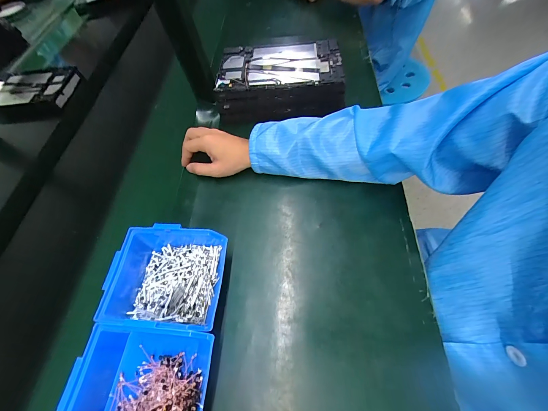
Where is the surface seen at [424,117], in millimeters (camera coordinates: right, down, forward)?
(190, -111, 317)

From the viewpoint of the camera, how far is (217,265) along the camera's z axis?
35.1 centimetres

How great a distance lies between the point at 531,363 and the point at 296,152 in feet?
1.218

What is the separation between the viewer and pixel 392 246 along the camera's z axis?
1.193 ft

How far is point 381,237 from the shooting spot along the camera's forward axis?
1.225 feet

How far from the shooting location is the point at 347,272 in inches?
13.93

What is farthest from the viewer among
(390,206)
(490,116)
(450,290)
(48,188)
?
(48,188)

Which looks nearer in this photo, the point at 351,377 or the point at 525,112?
the point at 525,112

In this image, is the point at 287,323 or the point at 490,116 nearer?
the point at 490,116

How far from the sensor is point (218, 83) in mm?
481

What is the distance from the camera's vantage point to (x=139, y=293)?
1.166 ft

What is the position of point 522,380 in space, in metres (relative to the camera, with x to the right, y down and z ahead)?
(0.269, 0.189, 0.271)

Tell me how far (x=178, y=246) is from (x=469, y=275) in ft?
1.305

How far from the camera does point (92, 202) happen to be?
36.55 inches

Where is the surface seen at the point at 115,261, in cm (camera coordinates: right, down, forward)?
(-20.8, 7.4, 32.9)

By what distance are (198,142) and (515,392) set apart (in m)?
0.523

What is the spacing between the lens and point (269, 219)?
40.7 cm

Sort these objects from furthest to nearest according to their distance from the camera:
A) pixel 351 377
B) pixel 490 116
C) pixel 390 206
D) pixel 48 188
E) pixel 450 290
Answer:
pixel 48 188, pixel 390 206, pixel 450 290, pixel 351 377, pixel 490 116

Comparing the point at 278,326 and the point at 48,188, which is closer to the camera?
the point at 278,326

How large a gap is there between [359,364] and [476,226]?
0.700 ft

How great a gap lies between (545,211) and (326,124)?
270mm

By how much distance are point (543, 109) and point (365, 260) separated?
240 millimetres

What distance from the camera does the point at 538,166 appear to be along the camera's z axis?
0.234 meters
